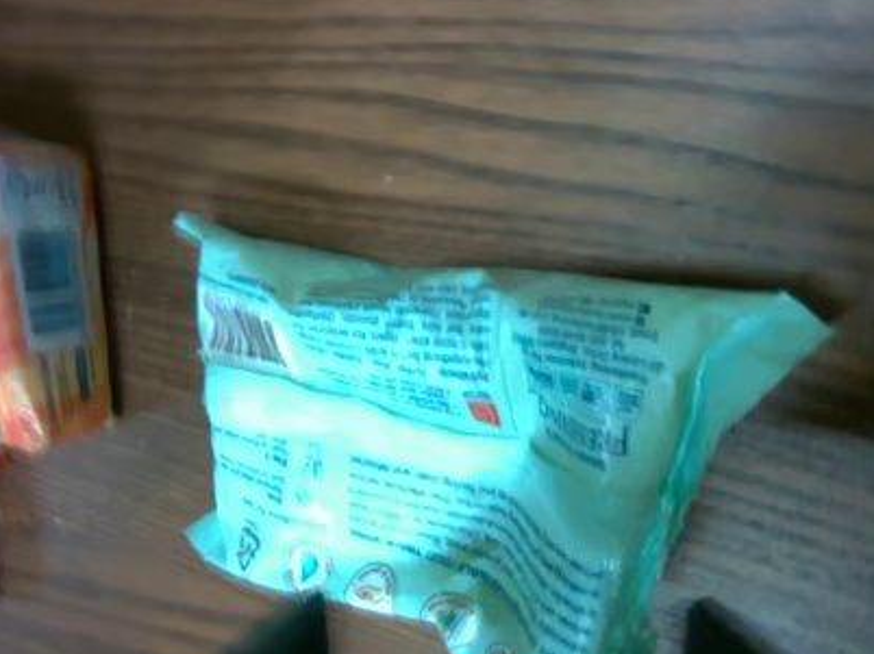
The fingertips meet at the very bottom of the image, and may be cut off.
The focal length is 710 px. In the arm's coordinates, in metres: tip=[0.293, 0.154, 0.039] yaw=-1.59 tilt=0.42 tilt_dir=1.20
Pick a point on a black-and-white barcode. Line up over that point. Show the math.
Black-and-white barcode: pixel (244, 333)
Going straight down, the gripper lands at: (543, 582)
Gap right in the image ≈ -0.069 m
Gap up in the image ≈ 0.028 m
Image right, in the arm's axes = (cos(yaw), sin(yaw)) = (cos(-1.59), sin(-1.59)) = (-0.019, -1.000)
Image up, in the arm's axes = (-sin(yaw), cos(yaw)) = (1.000, -0.019)
Move = gap right × image right + gap up × image up = -0.069 × (-0.019, -1.000) + 0.028 × (1.000, -0.019) = (0.029, 0.068) m
Goal = tip + move = (0.293, 0.154) + (0.029, 0.068) = (0.322, 0.222) m
Distance to move = √(0.029² + 0.068²) = 0.074 m
Already lined up (within 0.02 m)? 0.074 ≥ 0.02, so no
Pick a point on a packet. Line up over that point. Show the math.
Packet: pixel (470, 418)
Going straight down, the gripper lands at: (543, 582)
Gap right in the image ≈ -0.016 m
Gap up in the image ≈ 0.021 m
Image right, in the arm's axes = (cos(yaw), sin(yaw)) = (cos(-1.59), sin(-1.59)) = (-0.019, -1.000)
Image up, in the arm's axes = (-sin(yaw), cos(yaw)) = (1.000, -0.019)
Move = gap right × image right + gap up × image up = -0.016 × (-0.019, -1.000) + 0.021 × (1.000, -0.019) = (0.021, 0.016) m
Goal = tip + move = (0.293, 0.154) + (0.021, 0.016) = (0.314, 0.170) m
Distance to move = √(0.021² + 0.016²) = 0.026 m
Already lined up (within 0.02 m)? 0.026 ≥ 0.02, so no
